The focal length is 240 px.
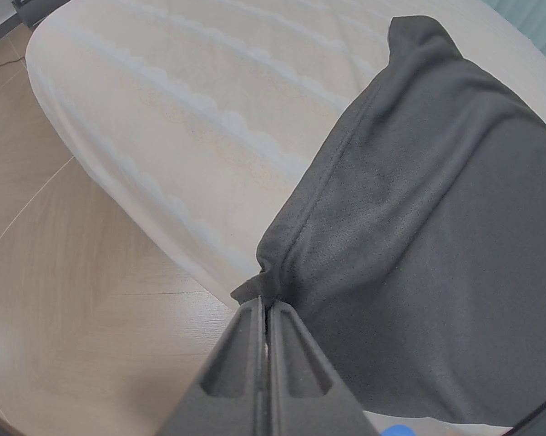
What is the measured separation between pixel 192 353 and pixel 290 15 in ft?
2.077

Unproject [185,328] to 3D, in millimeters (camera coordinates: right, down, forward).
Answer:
(-192, 252, 490)

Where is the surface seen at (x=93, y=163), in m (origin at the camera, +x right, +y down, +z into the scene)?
(-0.207, -0.057, 0.223)

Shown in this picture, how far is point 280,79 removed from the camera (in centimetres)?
17.7

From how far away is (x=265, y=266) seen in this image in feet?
0.415

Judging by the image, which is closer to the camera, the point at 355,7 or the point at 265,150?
the point at 265,150

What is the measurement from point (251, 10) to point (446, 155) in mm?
258

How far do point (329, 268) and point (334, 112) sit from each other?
0.122 m

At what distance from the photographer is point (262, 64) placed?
0.589 feet

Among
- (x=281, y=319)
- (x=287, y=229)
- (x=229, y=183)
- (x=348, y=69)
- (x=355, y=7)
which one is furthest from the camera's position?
(x=355, y=7)

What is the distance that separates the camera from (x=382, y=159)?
0.160 metres

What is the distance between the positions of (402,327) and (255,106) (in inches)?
7.22

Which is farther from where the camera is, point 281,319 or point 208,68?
point 208,68

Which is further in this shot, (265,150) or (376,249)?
(265,150)

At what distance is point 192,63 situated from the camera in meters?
0.171

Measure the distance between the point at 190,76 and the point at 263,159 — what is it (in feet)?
0.324

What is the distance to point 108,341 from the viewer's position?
17.74 inches

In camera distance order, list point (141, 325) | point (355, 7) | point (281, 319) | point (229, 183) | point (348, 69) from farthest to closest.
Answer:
point (141, 325)
point (355, 7)
point (348, 69)
point (229, 183)
point (281, 319)

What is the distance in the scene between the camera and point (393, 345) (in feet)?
0.424

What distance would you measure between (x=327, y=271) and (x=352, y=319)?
3.5cm

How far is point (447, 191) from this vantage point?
0.155 metres

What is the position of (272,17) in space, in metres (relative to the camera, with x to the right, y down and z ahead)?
(0.001, -0.223, 0.207)

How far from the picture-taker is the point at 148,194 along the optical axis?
165 millimetres
